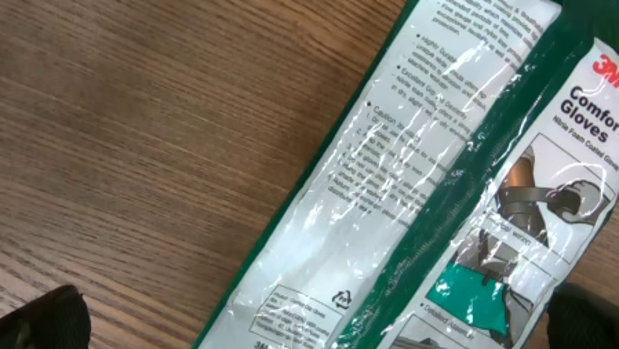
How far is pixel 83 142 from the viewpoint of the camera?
18.0cm

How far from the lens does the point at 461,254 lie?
194 mm

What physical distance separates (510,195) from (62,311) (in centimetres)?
17.1

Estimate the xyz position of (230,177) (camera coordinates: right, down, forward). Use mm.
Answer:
(-33, 1, 189)

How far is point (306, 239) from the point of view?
0.18 metres

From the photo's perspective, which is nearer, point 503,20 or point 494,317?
point 503,20

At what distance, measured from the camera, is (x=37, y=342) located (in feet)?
0.27

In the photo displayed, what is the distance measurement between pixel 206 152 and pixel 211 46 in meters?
0.04

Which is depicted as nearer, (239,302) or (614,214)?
(239,302)

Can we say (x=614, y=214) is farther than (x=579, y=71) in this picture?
Yes

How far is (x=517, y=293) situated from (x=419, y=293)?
0.05 metres

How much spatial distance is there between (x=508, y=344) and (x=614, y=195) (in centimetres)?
8.3

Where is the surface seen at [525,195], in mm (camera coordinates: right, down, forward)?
(94, 9, 192)

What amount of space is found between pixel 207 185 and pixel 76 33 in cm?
7.8

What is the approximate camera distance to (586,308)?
0.08 meters

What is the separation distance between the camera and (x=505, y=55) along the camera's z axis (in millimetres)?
180

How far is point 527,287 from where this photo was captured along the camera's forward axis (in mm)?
199

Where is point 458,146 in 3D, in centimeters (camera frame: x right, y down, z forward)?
(6.2, -1.2, 18.5)

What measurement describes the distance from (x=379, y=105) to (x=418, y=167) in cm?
3.1

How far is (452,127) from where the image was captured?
18.4cm

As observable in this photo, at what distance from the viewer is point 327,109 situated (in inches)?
7.45
